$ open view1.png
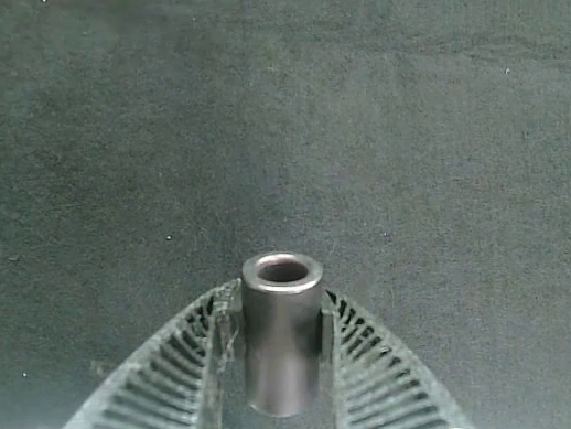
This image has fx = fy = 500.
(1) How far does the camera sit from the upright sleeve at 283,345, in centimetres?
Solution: 12.3
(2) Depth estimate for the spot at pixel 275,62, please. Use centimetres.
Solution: 26.0
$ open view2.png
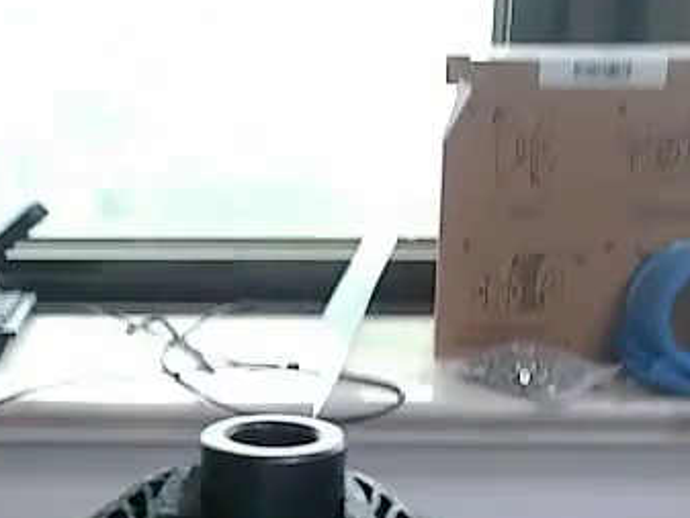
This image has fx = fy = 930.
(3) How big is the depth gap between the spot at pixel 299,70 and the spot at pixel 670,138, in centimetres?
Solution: 24.4
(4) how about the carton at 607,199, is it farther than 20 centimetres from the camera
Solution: Yes.
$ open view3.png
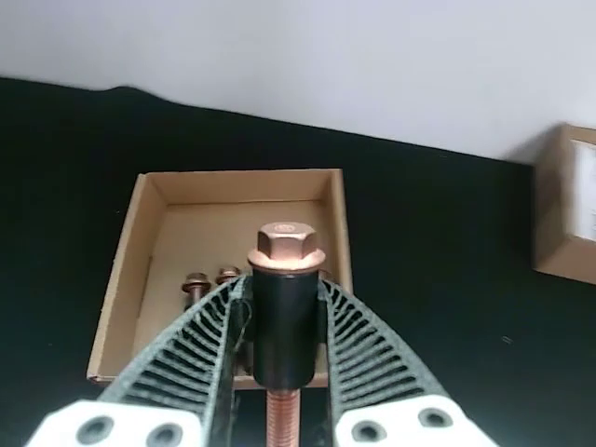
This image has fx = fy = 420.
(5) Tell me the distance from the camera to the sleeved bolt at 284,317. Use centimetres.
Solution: 12.1
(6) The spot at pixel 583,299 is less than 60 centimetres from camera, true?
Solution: Yes.
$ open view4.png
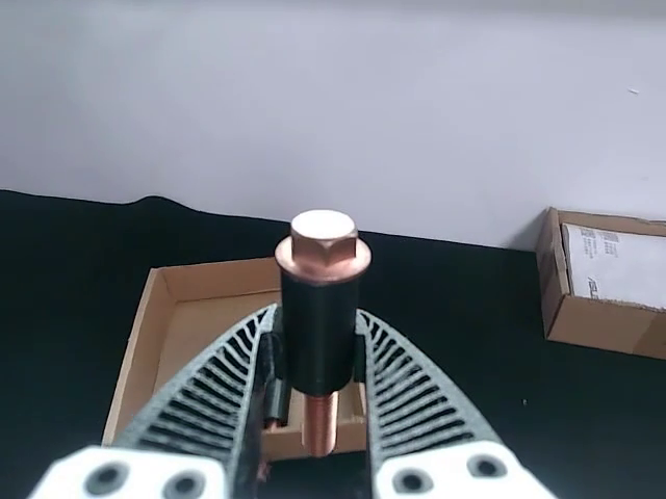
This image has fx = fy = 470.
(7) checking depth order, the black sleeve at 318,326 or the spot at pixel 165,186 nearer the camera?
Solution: black sleeve at 318,326
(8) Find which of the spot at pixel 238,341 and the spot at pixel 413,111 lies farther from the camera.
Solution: spot at pixel 413,111
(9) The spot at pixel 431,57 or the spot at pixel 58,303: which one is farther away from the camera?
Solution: spot at pixel 58,303
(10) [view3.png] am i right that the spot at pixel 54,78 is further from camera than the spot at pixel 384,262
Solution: Yes.
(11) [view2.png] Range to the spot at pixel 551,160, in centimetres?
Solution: 51.0
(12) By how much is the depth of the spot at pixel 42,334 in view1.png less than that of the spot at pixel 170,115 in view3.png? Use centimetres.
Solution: 20.0
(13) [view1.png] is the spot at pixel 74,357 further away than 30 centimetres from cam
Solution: No.
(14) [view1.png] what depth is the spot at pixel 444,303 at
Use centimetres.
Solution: 25.2
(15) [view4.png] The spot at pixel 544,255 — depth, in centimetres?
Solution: 39.9
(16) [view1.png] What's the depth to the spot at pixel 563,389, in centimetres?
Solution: 25.3
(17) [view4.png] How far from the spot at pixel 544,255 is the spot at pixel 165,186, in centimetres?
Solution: 37.0
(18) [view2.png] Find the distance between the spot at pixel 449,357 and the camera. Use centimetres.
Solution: 52.0
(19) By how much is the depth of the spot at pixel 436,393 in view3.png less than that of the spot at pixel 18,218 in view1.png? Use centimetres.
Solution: 15.0
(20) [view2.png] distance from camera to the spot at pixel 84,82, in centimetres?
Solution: 74.5
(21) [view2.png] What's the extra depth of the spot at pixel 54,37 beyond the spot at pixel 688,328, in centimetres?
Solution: 21.8
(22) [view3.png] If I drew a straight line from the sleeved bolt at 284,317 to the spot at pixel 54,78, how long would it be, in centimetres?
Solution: 42.5
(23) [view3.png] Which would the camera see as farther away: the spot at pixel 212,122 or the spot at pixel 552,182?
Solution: spot at pixel 212,122
